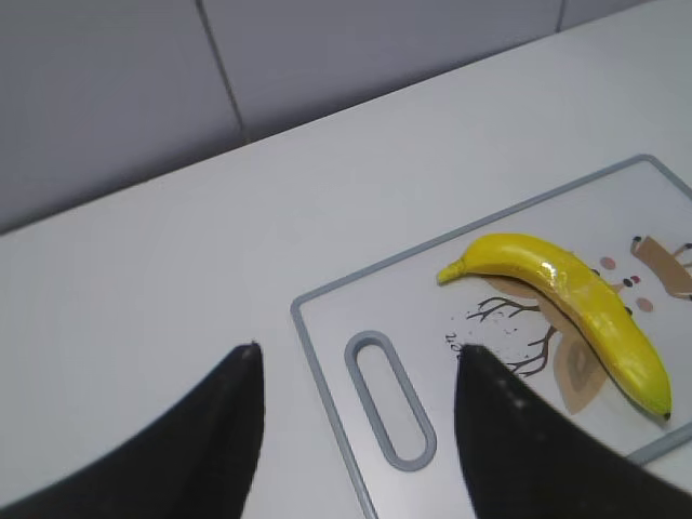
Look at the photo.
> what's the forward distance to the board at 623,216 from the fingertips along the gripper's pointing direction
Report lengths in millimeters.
338 mm
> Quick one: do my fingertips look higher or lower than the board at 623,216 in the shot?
Lower
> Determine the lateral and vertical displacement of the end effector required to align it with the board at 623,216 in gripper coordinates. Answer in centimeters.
Right: 23.1 cm; down: 6.6 cm
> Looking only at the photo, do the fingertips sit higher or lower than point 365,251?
Lower
